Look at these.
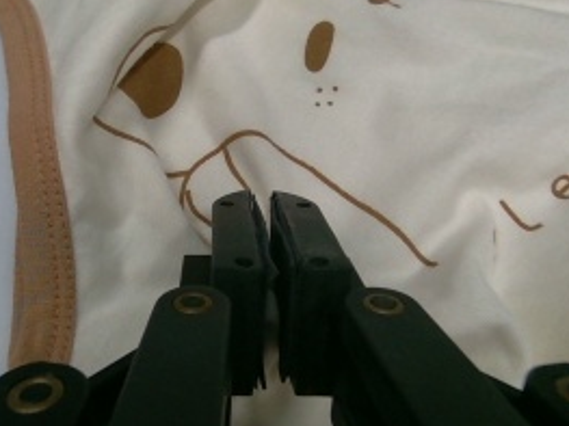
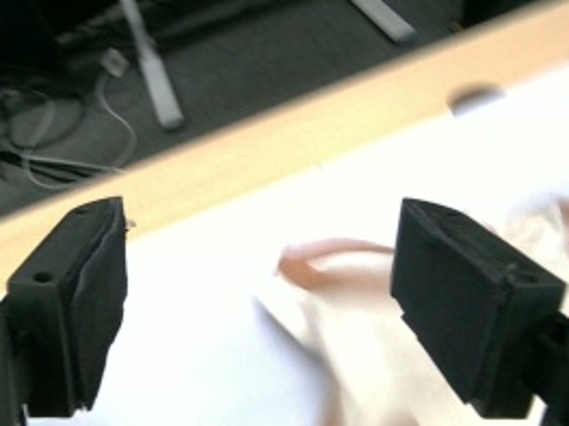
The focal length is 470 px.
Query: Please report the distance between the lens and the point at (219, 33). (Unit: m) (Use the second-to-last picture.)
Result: Looks like 0.124 m.
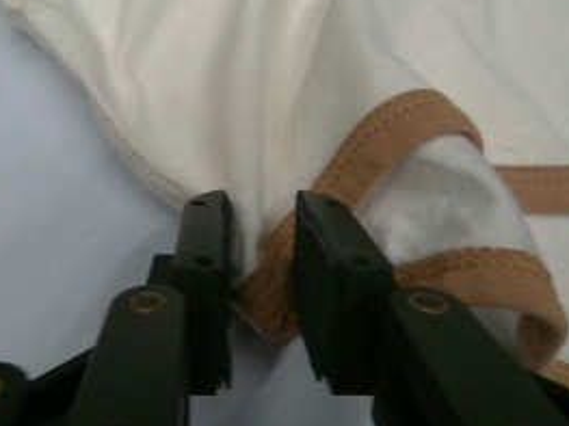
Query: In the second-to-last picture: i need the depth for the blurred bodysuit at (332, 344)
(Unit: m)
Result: About 0.265 m from the camera.
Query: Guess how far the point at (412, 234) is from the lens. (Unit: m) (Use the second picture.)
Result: It's about 0.100 m away.
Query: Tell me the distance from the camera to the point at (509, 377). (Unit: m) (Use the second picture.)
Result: The depth is 0.080 m.
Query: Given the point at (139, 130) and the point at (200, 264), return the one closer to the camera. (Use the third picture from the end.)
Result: the point at (200, 264)
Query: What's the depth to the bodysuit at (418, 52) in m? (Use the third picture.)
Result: 0.136 m, roughly.
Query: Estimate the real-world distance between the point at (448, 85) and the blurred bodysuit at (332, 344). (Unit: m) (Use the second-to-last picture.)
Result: They're about 0.247 m apart.
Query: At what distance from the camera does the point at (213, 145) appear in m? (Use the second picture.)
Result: 0.396 m or so.
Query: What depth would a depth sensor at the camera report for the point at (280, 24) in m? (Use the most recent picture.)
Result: Roughly 0.136 m.
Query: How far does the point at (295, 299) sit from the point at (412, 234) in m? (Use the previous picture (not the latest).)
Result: I'd say 0.191 m.
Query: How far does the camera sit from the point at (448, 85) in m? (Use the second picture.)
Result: Approximately 0.401 m.
